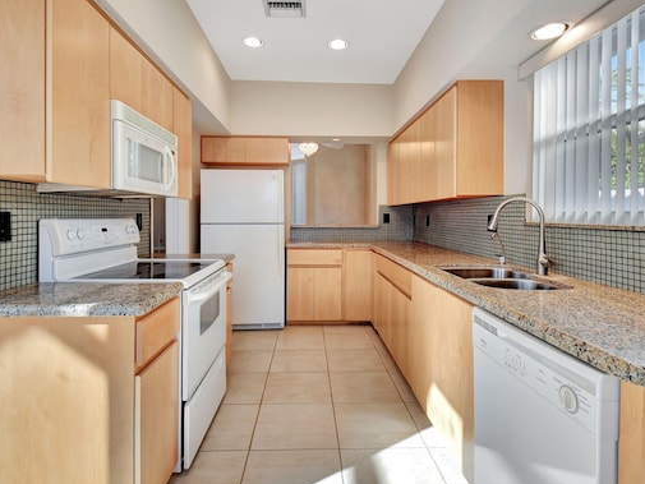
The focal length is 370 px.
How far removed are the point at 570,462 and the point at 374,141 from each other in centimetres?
355

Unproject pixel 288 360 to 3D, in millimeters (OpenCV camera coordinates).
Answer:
(-274, 946, 2965)

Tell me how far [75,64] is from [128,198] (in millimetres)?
1197

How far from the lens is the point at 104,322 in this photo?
1210mm

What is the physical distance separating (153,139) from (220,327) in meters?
1.15

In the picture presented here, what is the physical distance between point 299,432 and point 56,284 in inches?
54.7

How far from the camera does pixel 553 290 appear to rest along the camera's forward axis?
1482mm

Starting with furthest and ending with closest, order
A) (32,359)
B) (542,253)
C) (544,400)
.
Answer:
1. (542,253)
2. (32,359)
3. (544,400)

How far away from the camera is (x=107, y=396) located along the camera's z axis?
3.97 feet

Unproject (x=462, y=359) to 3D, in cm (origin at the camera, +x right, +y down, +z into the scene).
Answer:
(61, 50, 160)

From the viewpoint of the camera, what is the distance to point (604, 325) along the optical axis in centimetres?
101

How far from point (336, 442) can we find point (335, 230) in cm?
262

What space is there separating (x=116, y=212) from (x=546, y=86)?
2620 mm

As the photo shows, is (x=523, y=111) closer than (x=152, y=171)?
No

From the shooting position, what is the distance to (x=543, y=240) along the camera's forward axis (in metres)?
1.85

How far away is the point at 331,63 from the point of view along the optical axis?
3189 millimetres

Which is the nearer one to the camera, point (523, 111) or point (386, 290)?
point (523, 111)

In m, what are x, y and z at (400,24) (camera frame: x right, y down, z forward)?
(0.55, -1.54, 2.54)

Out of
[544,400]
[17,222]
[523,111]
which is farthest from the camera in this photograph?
[523,111]

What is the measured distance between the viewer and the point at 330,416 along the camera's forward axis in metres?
2.16

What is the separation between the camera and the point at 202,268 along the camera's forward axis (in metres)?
2.03

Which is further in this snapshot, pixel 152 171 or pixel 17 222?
pixel 152 171

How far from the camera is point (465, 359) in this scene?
1.57 metres
